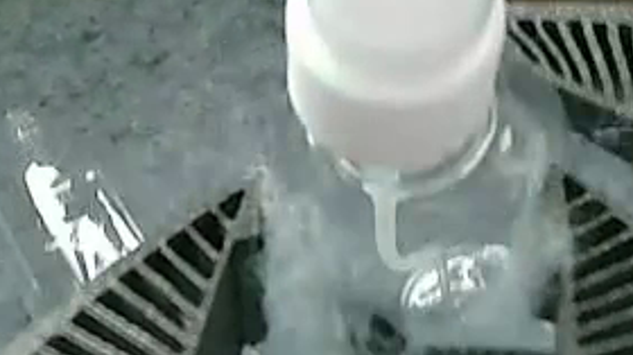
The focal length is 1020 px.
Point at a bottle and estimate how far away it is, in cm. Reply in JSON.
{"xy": [421, 184], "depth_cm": 11.3}
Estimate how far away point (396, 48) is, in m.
0.094
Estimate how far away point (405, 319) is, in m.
0.112
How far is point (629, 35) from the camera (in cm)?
15.1
